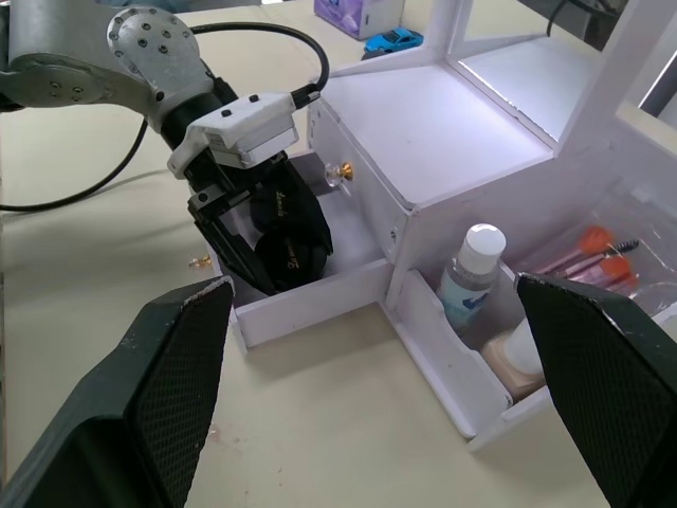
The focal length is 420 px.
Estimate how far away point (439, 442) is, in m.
0.278
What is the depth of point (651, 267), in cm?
29.5
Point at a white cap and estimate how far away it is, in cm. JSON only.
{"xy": [482, 248], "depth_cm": 23.6}
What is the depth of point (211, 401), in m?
0.085
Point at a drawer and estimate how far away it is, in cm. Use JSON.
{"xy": [330, 140], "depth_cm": 32.2}
